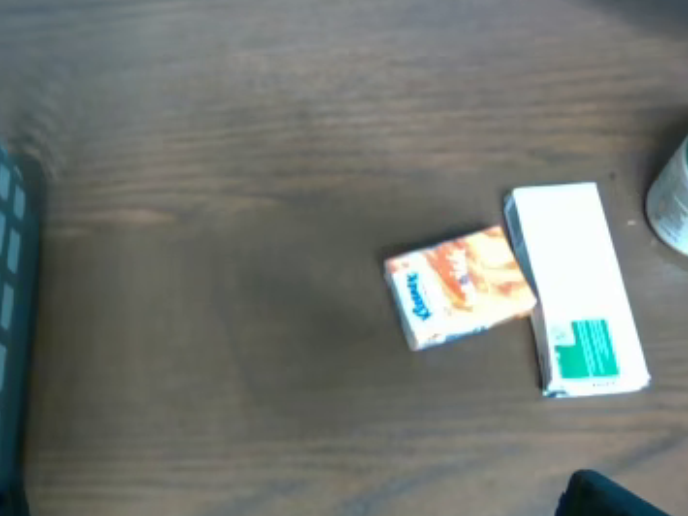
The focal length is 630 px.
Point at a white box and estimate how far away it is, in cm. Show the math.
Pixel: (590, 352)
Edge pixels: (552, 187), (598, 395)
Size in the image = sqrt((598 - 552)**2 + (395 - 187)**2) = 213 px
Physical size ~ 12.4 cm
Distance = focal length * physical size / size in the image = 630 * 12.4 / 213 = 36.7 cm
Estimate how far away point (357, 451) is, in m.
0.36
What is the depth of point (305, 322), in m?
0.39
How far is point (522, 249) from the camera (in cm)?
37.1
